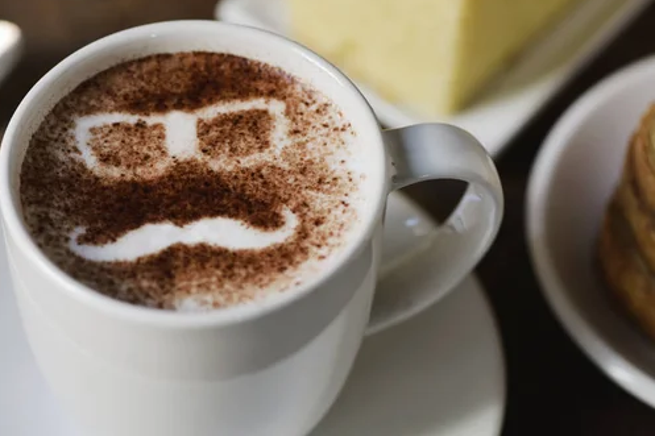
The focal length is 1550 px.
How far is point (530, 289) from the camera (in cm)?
41.5
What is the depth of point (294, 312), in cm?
30.8
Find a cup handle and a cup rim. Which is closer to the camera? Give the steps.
Cup handle: pixel (446, 240), depth: about 35.9 cm
Cup rim: pixel (174, 316), depth: about 30.1 cm
Comparison: 30.1 < 35.9
Closer to the camera: cup rim
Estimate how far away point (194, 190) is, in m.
0.329
